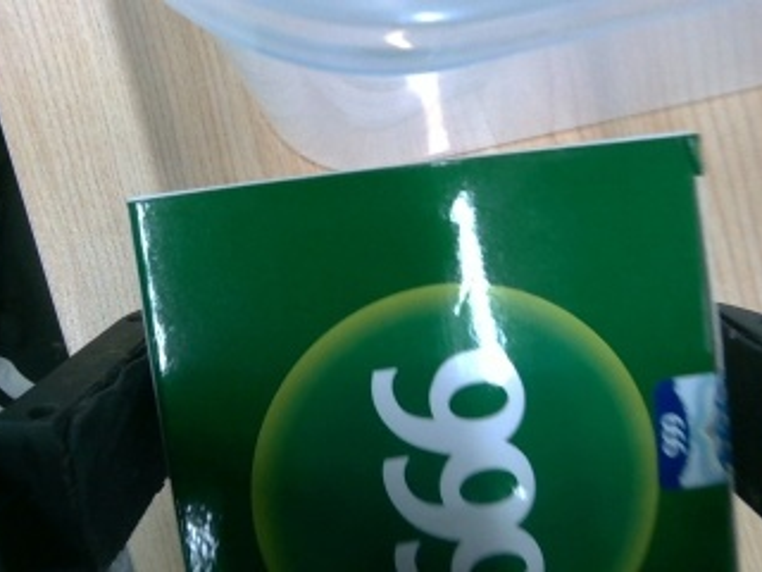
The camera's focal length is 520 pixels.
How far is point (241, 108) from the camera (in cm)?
14.0
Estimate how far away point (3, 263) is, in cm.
21.8
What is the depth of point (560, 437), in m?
0.070
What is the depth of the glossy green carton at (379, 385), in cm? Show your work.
Actual size ≈ 7.1 cm
Endpoints: (160, 409), (714, 350)
Apparent size = √((714 - 160)² + (409 - 350)²) = 557 px
Distance = focal length · actual size / apparent size = 520 · 7.1 / 557 = 6.6 cm
